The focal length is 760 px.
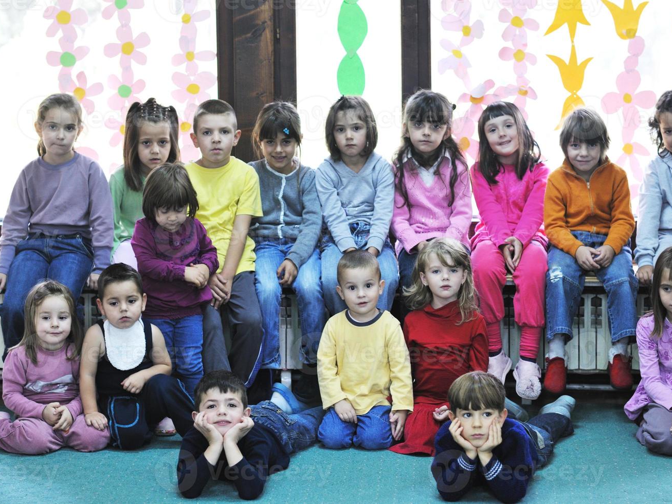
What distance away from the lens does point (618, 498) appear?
1.98m

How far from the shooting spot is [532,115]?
10.8 feet

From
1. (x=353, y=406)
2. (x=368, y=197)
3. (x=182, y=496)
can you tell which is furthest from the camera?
(x=368, y=197)

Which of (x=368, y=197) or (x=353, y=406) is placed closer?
(x=353, y=406)

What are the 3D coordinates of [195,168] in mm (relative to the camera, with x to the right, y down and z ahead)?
(-547, -323, 2951)

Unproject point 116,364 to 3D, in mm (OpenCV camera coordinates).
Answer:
(-709, 365, 2457)

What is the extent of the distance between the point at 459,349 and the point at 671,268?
0.71m

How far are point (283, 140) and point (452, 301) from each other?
3.13 ft

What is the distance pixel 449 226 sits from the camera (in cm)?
295

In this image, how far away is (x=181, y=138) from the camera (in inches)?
134

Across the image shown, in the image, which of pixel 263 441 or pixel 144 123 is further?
pixel 144 123

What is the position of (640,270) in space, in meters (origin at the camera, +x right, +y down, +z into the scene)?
(1.12, 0.07, 2.76)

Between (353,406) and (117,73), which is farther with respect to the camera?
(117,73)

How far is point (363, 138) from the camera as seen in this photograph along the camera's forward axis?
2.98 metres

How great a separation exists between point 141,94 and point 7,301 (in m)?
1.15

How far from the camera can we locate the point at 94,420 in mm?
2395

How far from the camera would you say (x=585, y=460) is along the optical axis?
227 cm

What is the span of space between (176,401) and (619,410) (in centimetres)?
160

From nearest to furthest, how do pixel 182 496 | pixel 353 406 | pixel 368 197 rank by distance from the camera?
pixel 182 496 < pixel 353 406 < pixel 368 197

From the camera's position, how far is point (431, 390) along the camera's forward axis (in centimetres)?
247

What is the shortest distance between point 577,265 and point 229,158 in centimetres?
138

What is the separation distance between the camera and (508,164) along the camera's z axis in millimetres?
3054

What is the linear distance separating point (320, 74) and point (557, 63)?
1030 mm
